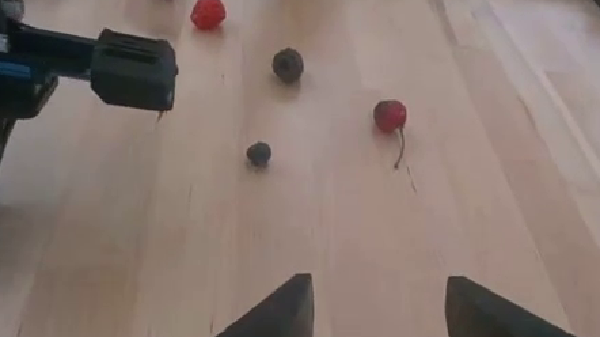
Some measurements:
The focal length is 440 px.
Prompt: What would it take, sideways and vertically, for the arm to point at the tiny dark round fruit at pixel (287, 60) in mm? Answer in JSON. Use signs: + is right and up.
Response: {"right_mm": -49, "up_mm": 59}

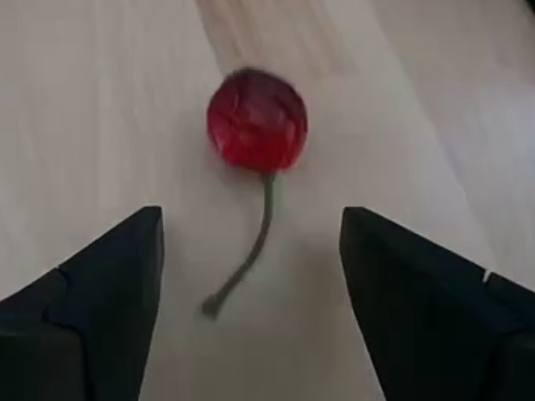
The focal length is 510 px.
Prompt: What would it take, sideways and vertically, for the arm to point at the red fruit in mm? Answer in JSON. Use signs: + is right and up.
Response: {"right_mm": 4, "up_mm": 23}

